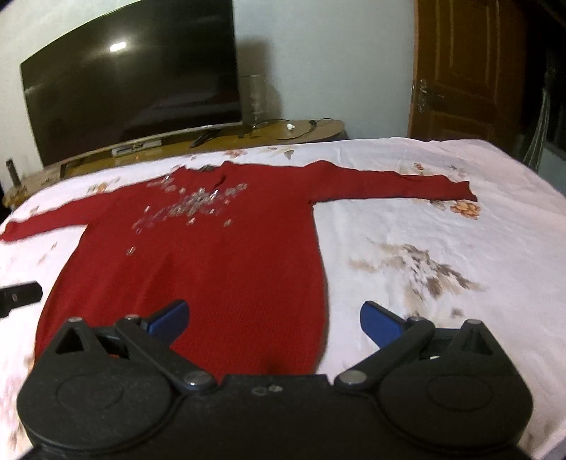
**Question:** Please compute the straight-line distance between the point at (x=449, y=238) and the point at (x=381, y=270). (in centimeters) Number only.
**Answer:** 16.0

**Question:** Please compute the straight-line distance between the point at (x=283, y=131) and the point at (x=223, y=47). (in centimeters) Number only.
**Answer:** 47.1

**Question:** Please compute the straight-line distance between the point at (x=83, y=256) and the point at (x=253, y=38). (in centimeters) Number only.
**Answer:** 123.7

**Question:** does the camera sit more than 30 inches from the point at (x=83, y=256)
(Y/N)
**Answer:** N

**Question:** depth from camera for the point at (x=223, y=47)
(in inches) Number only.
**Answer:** 33.1

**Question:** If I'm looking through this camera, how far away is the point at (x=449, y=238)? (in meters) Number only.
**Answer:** 0.367

